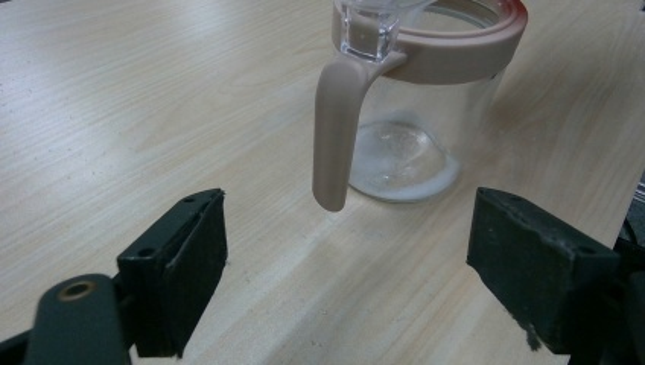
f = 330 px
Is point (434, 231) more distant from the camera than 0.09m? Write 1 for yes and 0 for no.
1
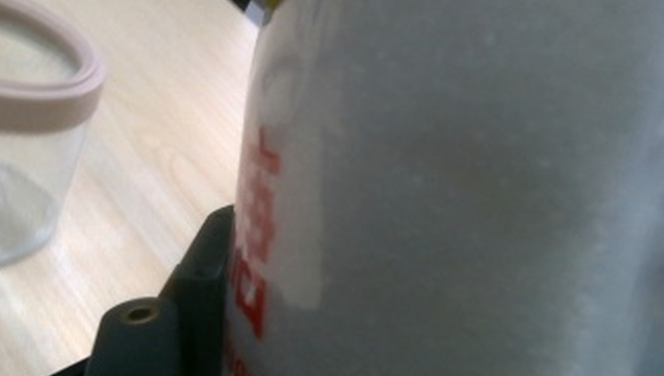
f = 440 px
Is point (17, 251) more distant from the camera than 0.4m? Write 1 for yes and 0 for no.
0
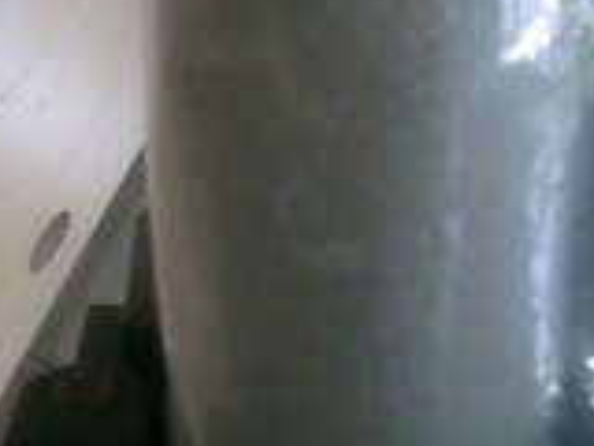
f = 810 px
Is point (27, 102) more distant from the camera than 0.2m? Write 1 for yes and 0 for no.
1
